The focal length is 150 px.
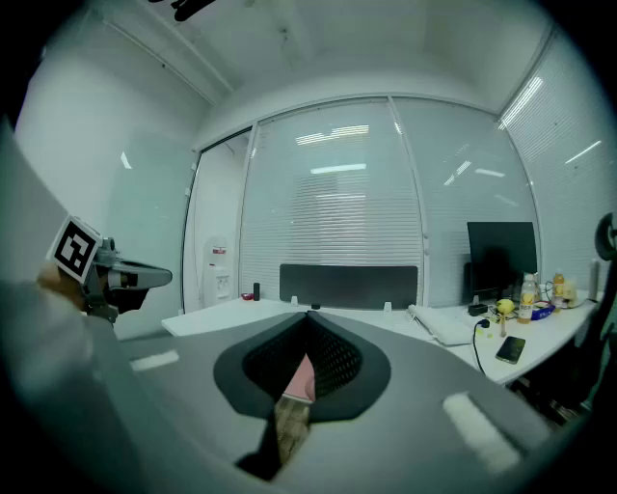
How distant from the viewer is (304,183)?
0.97 metres

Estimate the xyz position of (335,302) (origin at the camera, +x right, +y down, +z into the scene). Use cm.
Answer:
(15.5, 34.6, 78.8)

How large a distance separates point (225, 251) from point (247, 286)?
4.510ft

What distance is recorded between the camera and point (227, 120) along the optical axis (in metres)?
1.40

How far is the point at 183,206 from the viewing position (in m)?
1.42

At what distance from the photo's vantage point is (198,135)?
5.224 feet

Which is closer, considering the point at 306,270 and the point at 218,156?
the point at 306,270

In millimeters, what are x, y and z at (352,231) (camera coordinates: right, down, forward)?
(261, -60, 834)

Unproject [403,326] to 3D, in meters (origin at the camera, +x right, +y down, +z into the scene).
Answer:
(0.406, 0.361, 0.506)

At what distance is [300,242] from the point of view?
928mm

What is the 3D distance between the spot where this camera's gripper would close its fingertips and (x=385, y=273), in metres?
0.75

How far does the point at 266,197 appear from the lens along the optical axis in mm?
1053

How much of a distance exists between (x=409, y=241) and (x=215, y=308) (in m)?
1.15

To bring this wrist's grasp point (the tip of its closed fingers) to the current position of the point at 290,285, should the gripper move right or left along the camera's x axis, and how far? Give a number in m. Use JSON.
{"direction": "left", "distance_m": 0.098}

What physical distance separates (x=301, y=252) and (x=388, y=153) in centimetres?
86.0

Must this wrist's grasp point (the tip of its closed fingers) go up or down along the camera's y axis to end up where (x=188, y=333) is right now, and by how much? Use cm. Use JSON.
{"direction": "down", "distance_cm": 29.3}

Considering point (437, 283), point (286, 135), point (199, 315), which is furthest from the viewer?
point (286, 135)

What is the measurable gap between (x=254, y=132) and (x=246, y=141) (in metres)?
1.31

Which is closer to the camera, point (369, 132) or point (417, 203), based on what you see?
point (417, 203)

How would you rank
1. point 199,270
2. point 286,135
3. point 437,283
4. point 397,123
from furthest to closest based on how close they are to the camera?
point 199,270, point 286,135, point 397,123, point 437,283

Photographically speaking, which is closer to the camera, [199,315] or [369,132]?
[199,315]

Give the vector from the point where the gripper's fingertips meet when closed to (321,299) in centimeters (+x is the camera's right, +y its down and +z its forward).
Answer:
(8.7, 28.4, 70.7)

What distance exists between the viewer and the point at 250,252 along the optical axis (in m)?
1.05

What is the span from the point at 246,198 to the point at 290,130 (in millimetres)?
687

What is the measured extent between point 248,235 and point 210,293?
153.2cm

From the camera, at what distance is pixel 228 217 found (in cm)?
230.1

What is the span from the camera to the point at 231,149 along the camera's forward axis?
2310 mm
